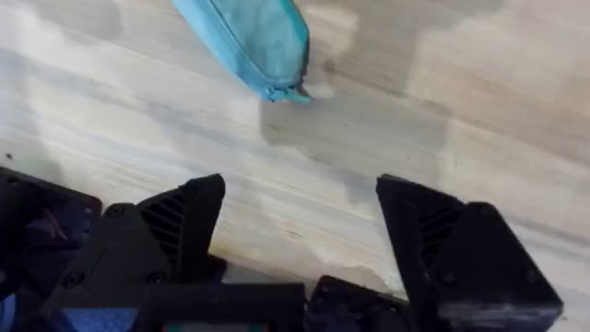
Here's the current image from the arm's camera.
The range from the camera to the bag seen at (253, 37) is 26 centimetres.
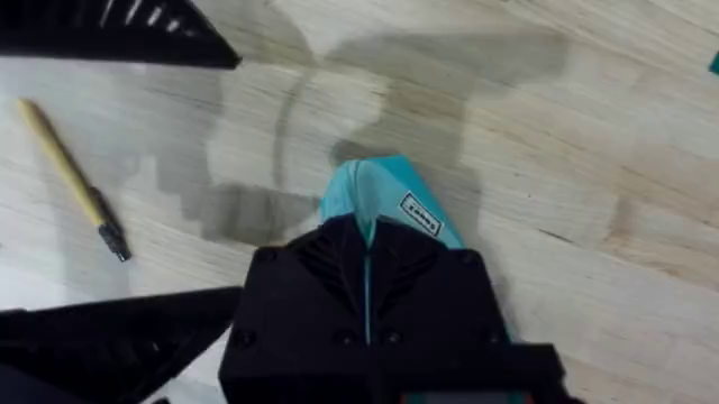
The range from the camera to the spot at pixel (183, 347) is 16 centimetres.
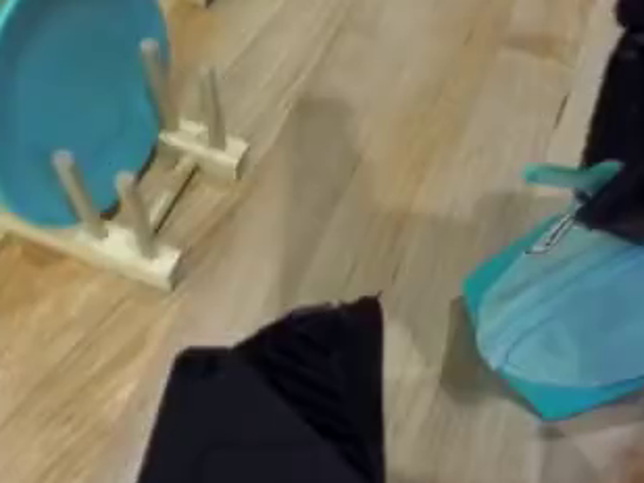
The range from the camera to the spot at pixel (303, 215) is 38 centimetres.
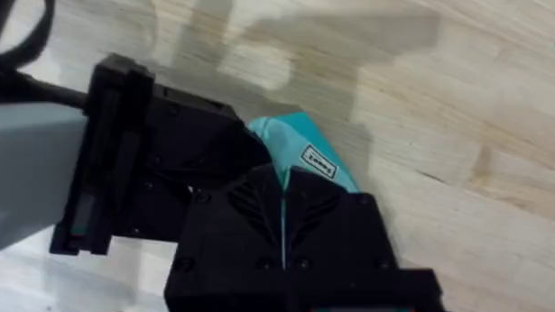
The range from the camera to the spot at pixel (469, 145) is 31 centimetres.
